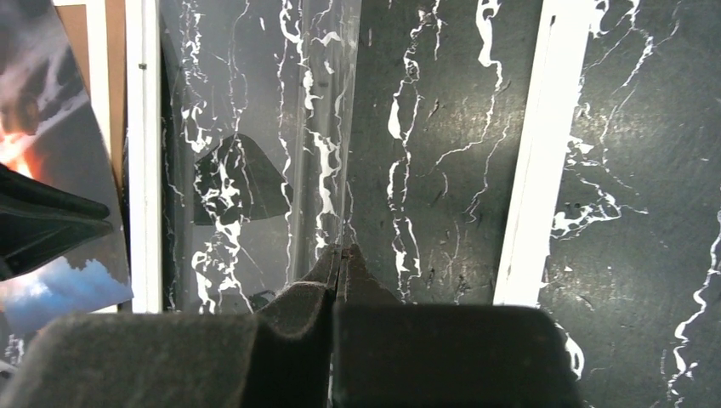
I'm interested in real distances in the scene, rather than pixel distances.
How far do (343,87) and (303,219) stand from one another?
0.11 meters

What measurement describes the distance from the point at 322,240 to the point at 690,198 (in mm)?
234

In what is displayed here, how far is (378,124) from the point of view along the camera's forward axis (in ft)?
0.86

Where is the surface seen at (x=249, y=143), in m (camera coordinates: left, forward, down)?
(0.093, 0.306, -0.054)

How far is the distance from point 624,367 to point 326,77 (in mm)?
276

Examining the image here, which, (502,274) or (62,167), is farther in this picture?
(62,167)

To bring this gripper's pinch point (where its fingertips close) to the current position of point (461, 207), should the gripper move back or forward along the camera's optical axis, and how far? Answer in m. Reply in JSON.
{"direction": "forward", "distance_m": 0.100}

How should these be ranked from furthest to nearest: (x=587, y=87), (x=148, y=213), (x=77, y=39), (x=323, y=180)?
(x=77, y=39) > (x=148, y=213) > (x=323, y=180) > (x=587, y=87)

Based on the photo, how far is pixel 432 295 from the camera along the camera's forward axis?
0.27 metres

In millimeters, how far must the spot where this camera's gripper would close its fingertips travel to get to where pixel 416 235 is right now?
124

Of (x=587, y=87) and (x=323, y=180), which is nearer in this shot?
(x=587, y=87)

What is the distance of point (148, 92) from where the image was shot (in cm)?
31.6

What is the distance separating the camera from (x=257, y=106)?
298 millimetres

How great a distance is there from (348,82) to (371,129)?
3.8cm

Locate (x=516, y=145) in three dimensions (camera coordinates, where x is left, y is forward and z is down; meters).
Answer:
(-0.098, 0.232, -0.039)

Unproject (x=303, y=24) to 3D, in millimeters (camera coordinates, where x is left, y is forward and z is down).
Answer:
(43, 273, -137)

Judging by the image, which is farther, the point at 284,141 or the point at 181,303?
the point at 181,303

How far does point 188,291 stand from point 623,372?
1.173ft

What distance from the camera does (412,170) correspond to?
0.26 meters

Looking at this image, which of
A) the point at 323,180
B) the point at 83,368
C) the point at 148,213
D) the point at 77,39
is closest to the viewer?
the point at 83,368

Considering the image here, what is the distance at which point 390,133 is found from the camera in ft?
0.85

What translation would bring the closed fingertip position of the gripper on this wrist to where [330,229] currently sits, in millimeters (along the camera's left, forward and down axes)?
(16, 140, -1)

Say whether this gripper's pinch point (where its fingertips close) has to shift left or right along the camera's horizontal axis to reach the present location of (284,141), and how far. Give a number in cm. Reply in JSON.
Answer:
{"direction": "left", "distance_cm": 5.3}

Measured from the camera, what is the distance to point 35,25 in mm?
383

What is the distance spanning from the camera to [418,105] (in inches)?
9.85

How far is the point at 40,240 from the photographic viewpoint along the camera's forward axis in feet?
0.99

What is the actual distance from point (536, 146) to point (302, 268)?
7.73 inches
